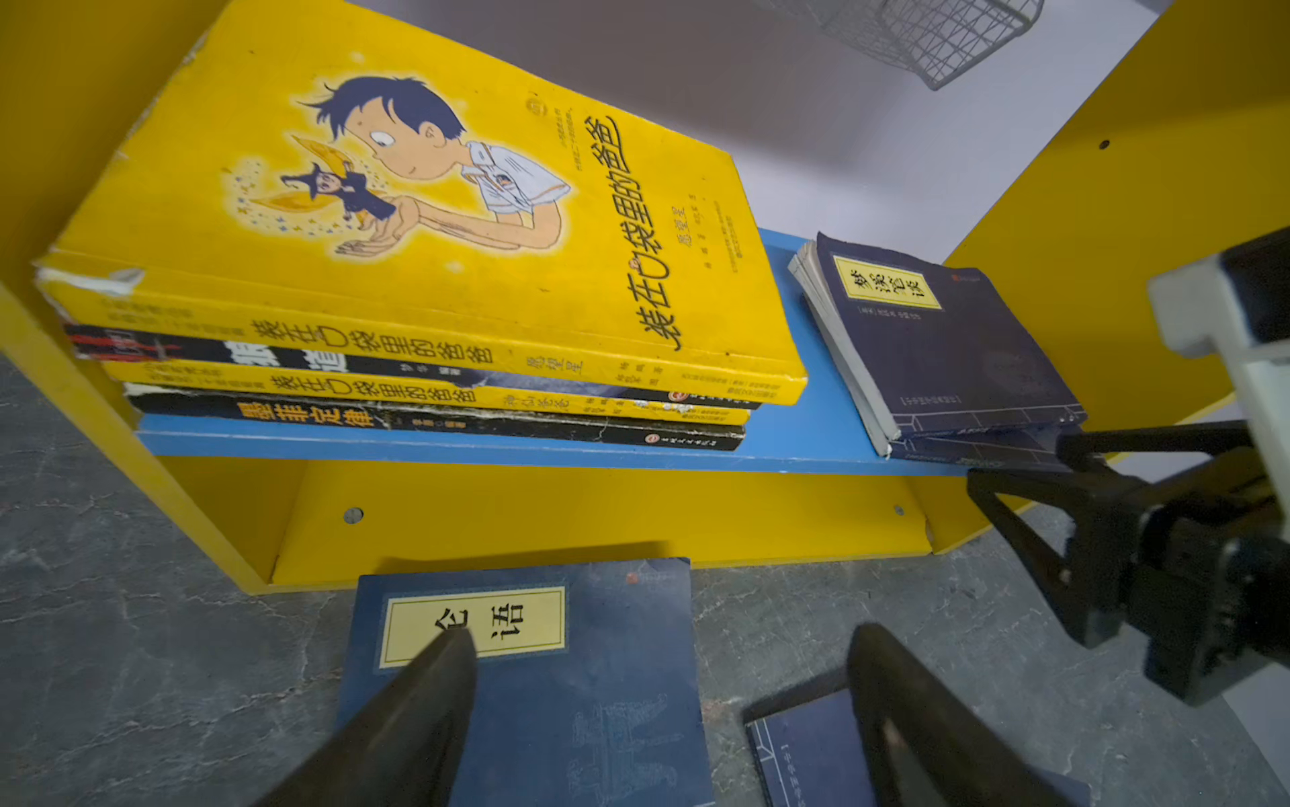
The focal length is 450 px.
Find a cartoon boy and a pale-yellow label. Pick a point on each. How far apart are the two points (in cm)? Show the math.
Cartoon boy: pixel (392, 113), depth ≈ 16.6 cm
Pale-yellow label: pixel (512, 620), depth ≈ 25.5 cm
Offset across the image ≈ 21.5 cm
Depth offset = 25.5 - 16.6 = 8.9 cm
Total distance = sqrt(offset across the image^2 + depth offset^2) = sqrt(21.5^2 + 8.9^2) = 23.3 cm
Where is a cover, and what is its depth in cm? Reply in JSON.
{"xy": [356, 191], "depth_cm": 14.4}
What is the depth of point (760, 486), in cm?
38.5
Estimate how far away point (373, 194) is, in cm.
14.6
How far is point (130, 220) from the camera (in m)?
0.115
